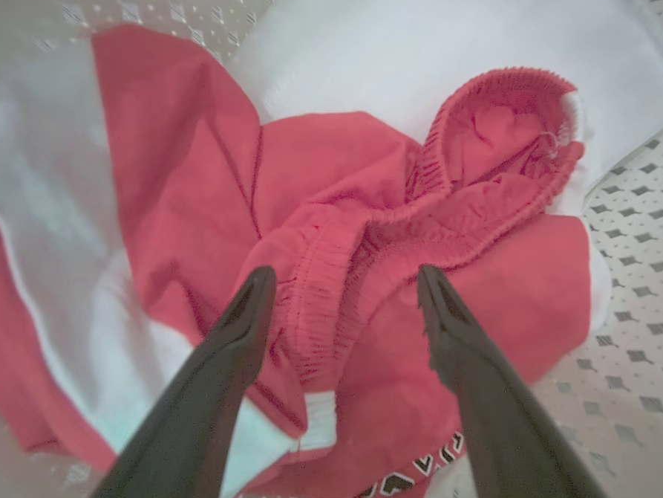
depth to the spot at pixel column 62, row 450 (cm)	11.9
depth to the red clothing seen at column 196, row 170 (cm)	13.9
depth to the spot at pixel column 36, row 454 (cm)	11.7
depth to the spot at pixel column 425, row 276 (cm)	10.1
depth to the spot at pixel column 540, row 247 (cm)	13.8
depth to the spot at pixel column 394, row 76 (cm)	15.8
